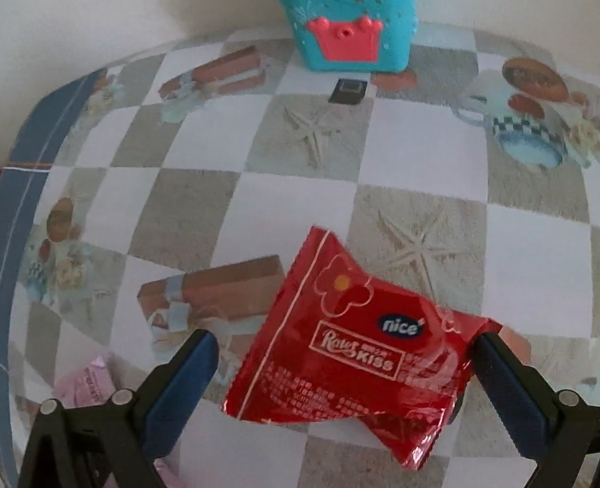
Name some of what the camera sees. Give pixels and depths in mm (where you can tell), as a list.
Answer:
- teal toy box (347, 10): 123 mm
- red snack packet (362, 360)
- small black chip (347, 91): 170 mm
- pink packet (83, 387)

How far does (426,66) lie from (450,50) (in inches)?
1.11

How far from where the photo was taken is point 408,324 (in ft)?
0.315

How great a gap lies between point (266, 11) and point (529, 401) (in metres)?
0.293

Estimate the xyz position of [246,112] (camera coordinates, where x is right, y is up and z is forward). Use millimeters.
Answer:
(-36, 84, 184)

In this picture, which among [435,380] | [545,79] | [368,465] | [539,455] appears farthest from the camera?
[545,79]

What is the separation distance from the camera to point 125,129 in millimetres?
217

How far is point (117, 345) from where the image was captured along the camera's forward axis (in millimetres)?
157

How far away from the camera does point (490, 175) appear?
0.433 feet

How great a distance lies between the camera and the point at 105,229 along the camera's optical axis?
18.6 centimetres

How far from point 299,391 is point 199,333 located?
0.041m

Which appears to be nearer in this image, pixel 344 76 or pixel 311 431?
pixel 311 431

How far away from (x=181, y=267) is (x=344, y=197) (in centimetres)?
9.5

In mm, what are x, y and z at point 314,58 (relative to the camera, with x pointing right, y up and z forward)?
(6, 118, 169)

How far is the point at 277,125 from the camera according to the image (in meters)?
0.174

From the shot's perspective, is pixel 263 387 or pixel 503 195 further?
pixel 503 195

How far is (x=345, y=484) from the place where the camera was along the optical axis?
10.7 centimetres

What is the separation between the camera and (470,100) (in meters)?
0.148
